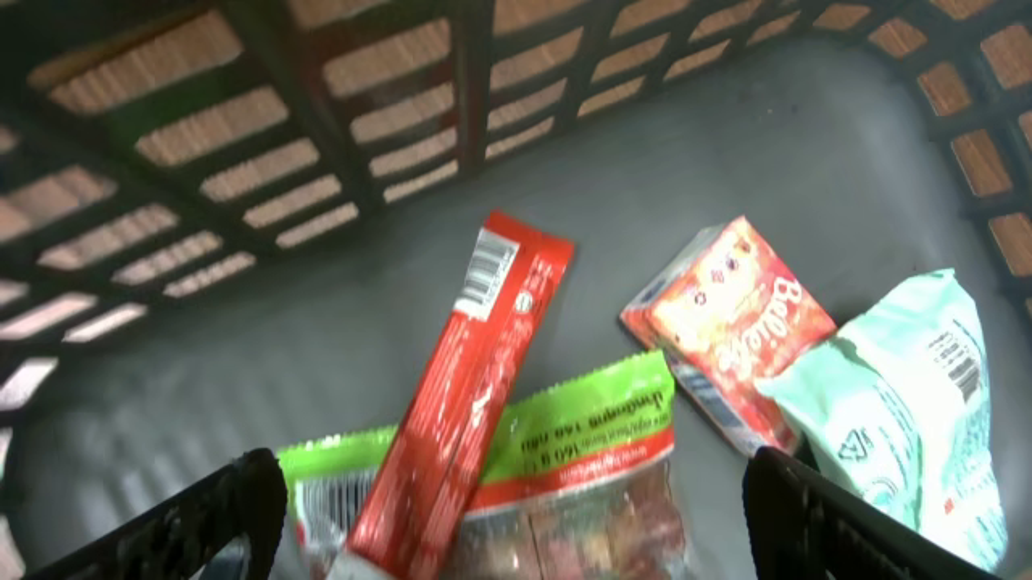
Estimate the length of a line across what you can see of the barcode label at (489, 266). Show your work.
Actual size ≈ 2.9 cm
Endpoints: (473, 316), (499, 238)
Apparent size = √((499 - 473)² + (316 - 238)²) = 82 px
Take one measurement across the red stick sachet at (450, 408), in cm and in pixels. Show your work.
Actual size ≈ 2.8 cm
Endpoints: (416, 394), (494, 428)
Apparent size = √((494 - 416)² + (428 - 394)²) = 85 px
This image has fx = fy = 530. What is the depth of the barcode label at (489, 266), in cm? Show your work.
Distance = focal length × actual size / apparent size = 530 × 2.9 / 82 = 18.7 cm
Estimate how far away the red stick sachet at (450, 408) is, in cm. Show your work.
Distance = focal length × actual size / apparent size = 530 × 2.8 / 85 = 17.5 cm
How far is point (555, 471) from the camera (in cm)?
17.2
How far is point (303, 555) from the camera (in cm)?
16.9
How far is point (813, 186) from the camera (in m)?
0.214
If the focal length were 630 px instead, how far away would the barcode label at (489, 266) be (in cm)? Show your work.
Distance = focal length × actual size / apparent size = 630 × 2.9 / 82 = 22.3 cm
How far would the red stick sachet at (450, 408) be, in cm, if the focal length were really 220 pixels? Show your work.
Distance = focal length × actual size / apparent size = 220 × 2.8 / 85 = 7.2 cm
